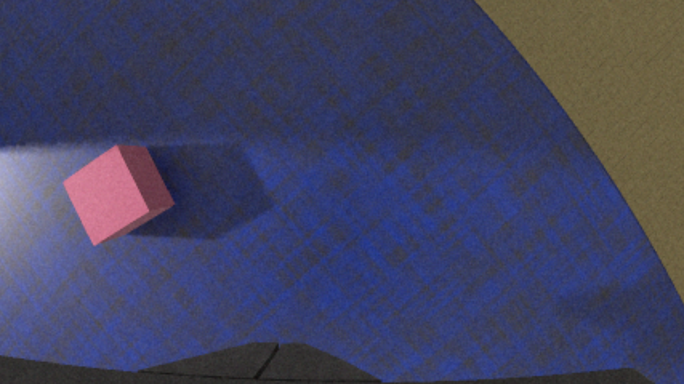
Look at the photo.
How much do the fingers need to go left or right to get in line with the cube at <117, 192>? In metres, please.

0.063 m to the left.

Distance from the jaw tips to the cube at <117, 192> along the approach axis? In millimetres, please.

44 mm.

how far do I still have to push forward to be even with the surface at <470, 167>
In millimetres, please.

66 mm.

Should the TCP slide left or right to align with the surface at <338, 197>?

Right.

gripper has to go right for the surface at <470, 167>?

Yes.

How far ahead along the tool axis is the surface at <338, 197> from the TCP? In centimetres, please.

6.8 cm.

